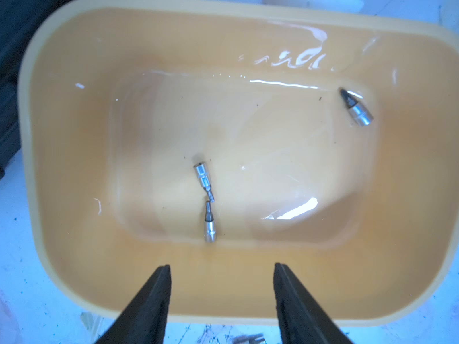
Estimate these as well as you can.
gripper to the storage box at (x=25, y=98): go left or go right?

Left.

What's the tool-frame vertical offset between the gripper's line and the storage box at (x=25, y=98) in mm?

Up: 74 mm.

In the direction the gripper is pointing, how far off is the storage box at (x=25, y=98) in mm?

38 mm.

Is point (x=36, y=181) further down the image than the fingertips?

No.

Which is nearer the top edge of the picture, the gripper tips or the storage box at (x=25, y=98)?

The storage box at (x=25, y=98).

